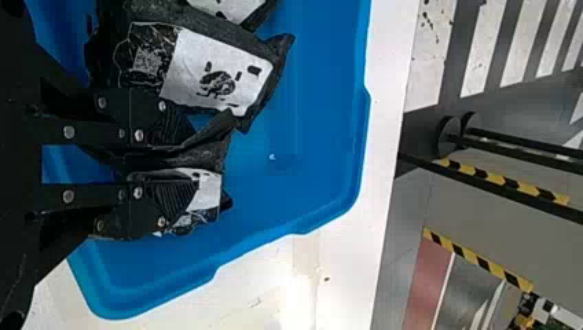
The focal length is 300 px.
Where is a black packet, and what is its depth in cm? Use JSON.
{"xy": [162, 48], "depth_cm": 17.2}
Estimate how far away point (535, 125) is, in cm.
370.9
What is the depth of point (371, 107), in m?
0.392
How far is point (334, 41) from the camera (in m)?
0.257
